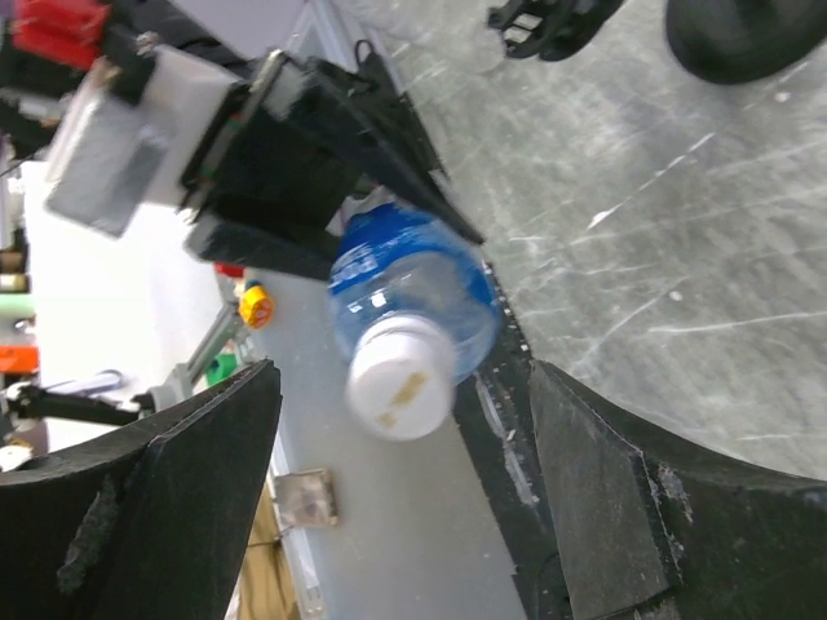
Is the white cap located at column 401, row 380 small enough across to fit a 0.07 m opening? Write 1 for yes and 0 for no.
1
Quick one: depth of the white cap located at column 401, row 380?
Somewhere near 5.5 in.
